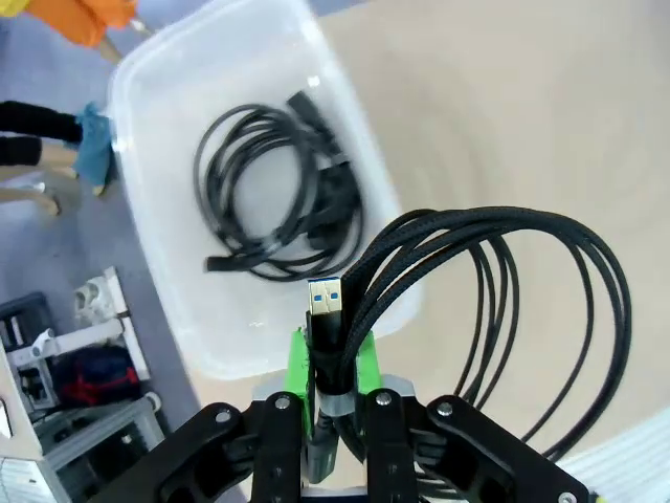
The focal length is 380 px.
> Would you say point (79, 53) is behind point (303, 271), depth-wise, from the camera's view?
Yes.
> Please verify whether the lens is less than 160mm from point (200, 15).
No.
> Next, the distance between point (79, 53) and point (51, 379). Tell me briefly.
As the crow flies, point (79, 53) to point (51, 379) is 1685mm.
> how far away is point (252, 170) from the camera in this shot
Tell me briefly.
Point (252, 170) lies at roughly 393mm from the camera.
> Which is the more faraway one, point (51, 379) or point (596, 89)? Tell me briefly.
Between point (51, 379) and point (596, 89), the object deeper in the scene is point (51, 379).
